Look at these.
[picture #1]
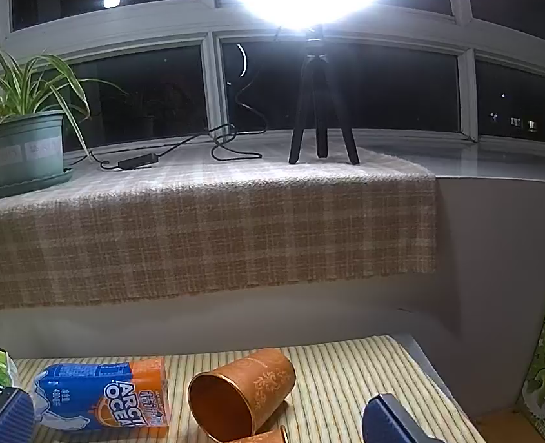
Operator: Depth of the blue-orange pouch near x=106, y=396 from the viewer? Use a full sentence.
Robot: The z-distance from the camera to the blue-orange pouch near x=106, y=396 is 0.291m.
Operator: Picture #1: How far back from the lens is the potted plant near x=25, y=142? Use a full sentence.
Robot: As far as I can tell, the potted plant near x=25, y=142 is 0.494m from the camera.
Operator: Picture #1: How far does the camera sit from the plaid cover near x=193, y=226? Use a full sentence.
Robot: The plaid cover near x=193, y=226 has a depth from the camera of 0.440m.
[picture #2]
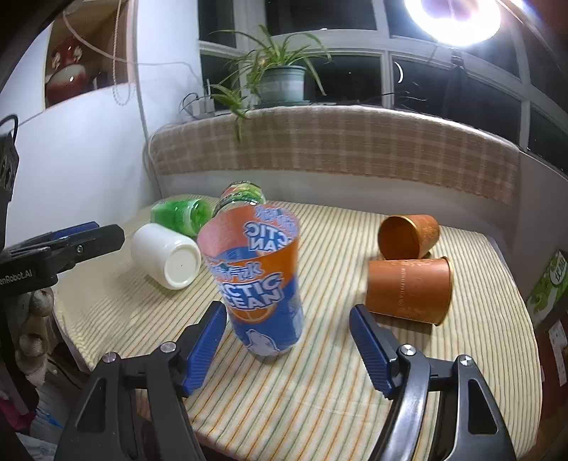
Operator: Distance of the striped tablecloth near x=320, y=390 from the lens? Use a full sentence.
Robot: From the viewpoint of this photo, the striped tablecloth near x=320, y=390 is 0.157m away.
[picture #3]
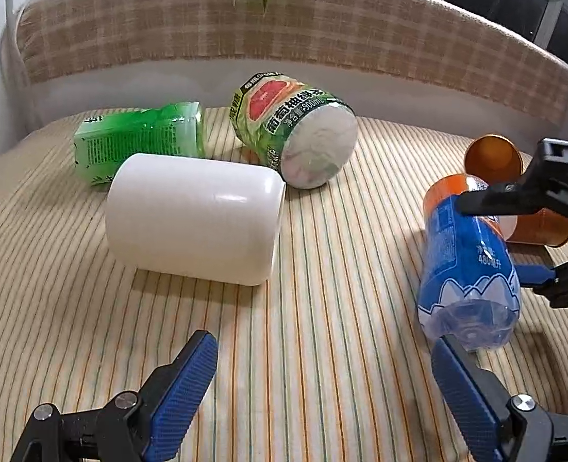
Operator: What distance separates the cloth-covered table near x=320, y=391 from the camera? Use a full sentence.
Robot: The distance between the lens and the cloth-covered table near x=320, y=391 is 0.156m.
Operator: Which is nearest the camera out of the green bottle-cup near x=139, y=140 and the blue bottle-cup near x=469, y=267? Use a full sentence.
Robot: Between the blue bottle-cup near x=469, y=267 and the green bottle-cup near x=139, y=140, the nearer to the camera turns out to be the blue bottle-cup.
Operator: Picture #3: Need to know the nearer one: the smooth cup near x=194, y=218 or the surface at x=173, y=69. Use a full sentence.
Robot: When the smooth cup near x=194, y=218 and the surface at x=173, y=69 are compared by distance to the camera, the closer is the smooth cup near x=194, y=218.
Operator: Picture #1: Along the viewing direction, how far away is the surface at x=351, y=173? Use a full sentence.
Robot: The camera sees the surface at x=351, y=173 at a depth of 0.472m.
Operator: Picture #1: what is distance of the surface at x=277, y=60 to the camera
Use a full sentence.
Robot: The camera sees the surface at x=277, y=60 at a depth of 1.169m.
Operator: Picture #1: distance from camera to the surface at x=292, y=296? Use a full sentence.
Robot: The z-distance from the camera to the surface at x=292, y=296 is 0.488m.
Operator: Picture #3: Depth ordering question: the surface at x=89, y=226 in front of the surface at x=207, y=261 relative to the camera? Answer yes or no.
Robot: no
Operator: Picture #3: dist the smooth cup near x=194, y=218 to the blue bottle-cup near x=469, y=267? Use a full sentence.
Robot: The vector from the smooth cup near x=194, y=218 to the blue bottle-cup near x=469, y=267 has a length of 0.149m.
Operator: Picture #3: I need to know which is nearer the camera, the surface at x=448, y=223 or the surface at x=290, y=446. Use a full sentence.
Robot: From the camera's viewpoint, the closer of the surface at x=448, y=223 and the surface at x=290, y=446 is the surface at x=290, y=446.
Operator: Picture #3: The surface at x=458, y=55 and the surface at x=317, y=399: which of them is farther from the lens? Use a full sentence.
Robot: Comparing how far the surface at x=458, y=55 and the surface at x=317, y=399 are from the camera, the farther is the surface at x=458, y=55.
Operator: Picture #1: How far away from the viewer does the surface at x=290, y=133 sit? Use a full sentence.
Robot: The distance between the lens and the surface at x=290, y=133 is 1.181m.
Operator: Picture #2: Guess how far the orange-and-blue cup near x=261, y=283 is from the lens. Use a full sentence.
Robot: The depth of the orange-and-blue cup near x=261, y=283 is 0.127m.
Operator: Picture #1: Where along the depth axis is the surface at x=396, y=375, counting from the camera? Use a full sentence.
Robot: The range from the camera to the surface at x=396, y=375 is 0.397m.
